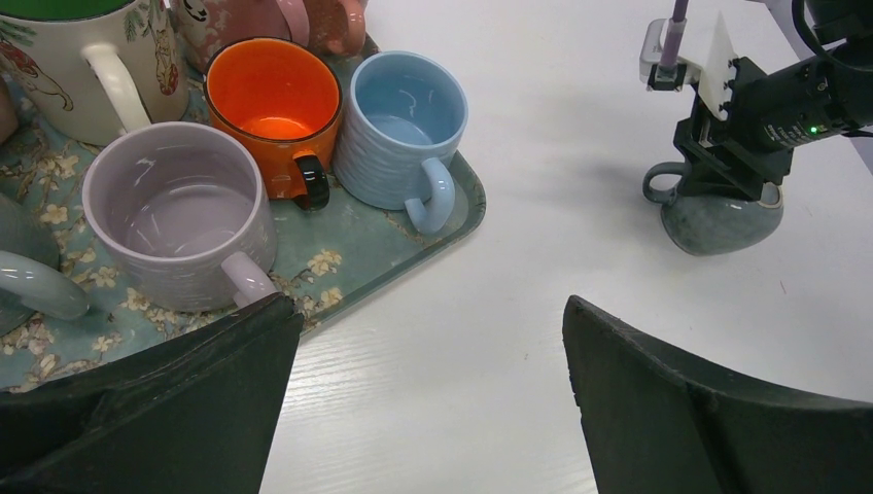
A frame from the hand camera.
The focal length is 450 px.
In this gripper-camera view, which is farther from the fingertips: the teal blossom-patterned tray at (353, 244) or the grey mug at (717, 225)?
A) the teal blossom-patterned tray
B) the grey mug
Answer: B
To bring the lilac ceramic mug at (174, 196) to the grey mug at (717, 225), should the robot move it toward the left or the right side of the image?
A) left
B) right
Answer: B
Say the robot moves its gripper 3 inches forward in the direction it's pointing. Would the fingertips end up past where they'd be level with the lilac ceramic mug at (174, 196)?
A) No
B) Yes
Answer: A
